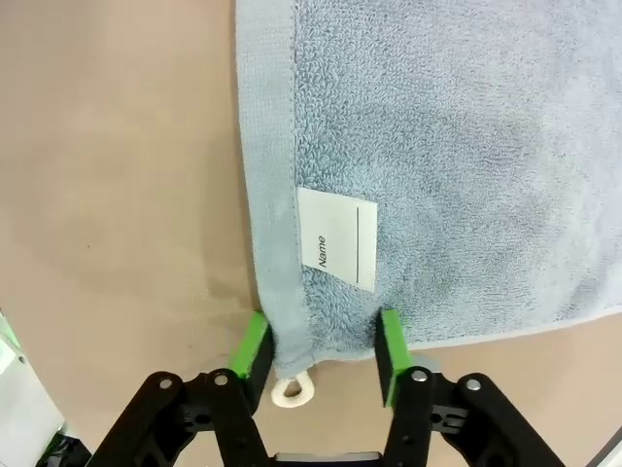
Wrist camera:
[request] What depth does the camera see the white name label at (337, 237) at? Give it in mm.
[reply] 131 millimetres from the camera.
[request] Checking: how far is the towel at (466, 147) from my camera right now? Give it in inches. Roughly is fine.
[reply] I'd estimate 5 inches.
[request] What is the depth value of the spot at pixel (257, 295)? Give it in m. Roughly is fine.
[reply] I'd say 0.14 metres.
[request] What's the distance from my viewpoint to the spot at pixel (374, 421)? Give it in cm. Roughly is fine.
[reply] I'd estimate 19 centimetres.
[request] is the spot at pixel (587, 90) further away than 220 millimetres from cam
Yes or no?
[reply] no
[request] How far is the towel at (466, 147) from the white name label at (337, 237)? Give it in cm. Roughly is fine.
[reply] About 6 centimetres, straight-line.
